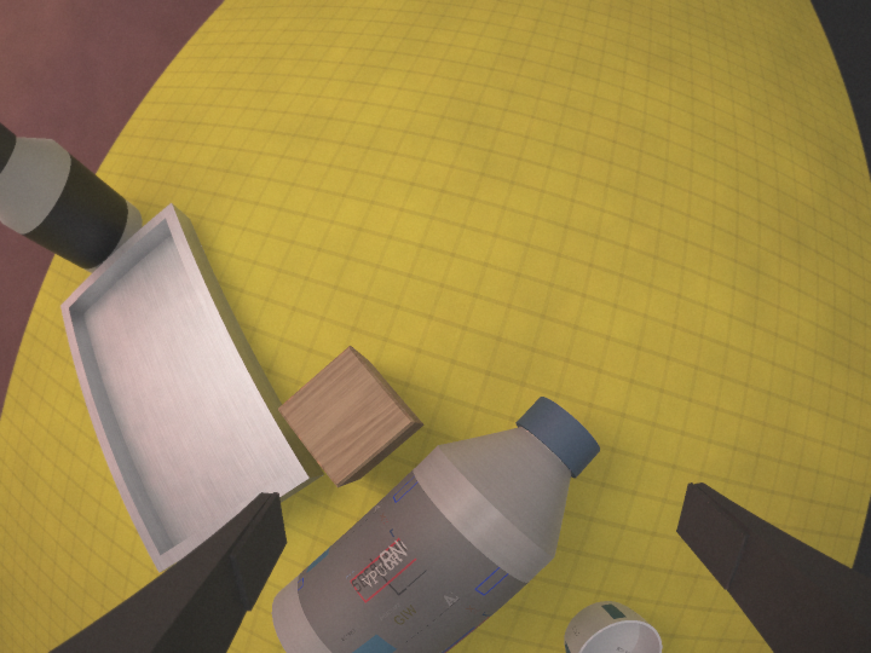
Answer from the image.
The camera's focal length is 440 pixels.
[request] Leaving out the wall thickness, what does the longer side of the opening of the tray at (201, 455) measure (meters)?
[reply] 0.148
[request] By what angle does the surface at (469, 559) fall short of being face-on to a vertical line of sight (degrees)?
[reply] 6
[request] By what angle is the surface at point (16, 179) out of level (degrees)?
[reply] 62
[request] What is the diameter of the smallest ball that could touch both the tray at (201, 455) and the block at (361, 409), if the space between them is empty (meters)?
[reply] 0.009
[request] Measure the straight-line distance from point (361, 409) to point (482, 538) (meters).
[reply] 0.061
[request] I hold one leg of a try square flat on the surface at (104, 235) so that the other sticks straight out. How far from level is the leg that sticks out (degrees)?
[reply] 0
